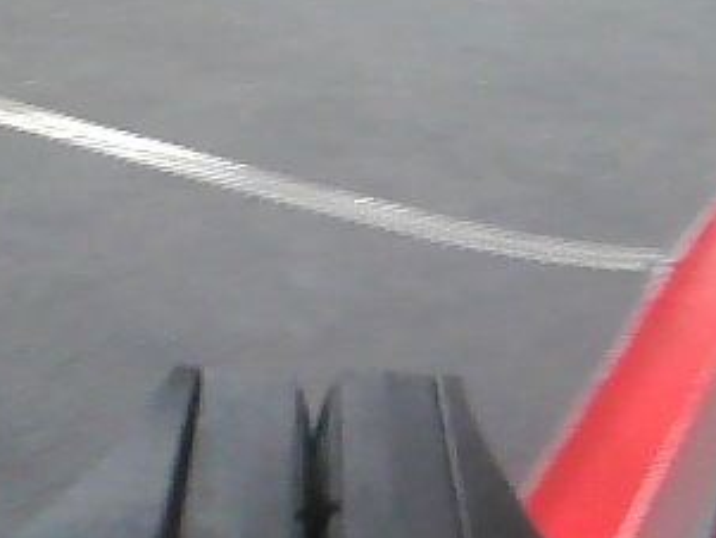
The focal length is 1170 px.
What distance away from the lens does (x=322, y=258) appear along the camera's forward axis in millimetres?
486

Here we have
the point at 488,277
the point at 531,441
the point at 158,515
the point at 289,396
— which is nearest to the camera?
the point at 158,515

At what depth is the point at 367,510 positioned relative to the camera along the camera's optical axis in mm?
98

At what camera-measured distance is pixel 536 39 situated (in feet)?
2.752

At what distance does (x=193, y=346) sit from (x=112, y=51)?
14.87 inches

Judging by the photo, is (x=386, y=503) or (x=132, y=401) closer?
(x=386, y=503)

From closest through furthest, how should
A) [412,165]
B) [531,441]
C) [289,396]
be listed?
[289,396] → [531,441] → [412,165]

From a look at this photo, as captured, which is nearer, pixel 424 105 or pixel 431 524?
pixel 431 524

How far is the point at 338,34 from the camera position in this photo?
81.1cm

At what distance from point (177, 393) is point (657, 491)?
10.85 inches

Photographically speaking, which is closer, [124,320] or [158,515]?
[158,515]

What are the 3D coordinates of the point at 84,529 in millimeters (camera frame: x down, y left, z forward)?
(21, 22, 93)

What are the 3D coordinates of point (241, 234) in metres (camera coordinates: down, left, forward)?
(-0.015, 0.050, 0.502)

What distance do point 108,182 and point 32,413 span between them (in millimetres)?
198

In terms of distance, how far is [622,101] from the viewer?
72.0 centimetres

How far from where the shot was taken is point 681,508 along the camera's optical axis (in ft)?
1.327

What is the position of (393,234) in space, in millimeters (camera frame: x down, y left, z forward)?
(-15, -16, 514)

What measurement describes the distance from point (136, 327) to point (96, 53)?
0.355 meters

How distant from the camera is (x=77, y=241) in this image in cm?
48.3

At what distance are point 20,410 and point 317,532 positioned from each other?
288mm

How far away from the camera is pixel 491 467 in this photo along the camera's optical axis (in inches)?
4.33

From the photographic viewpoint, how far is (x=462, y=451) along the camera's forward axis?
4.32 inches

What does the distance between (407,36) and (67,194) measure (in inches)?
14.24
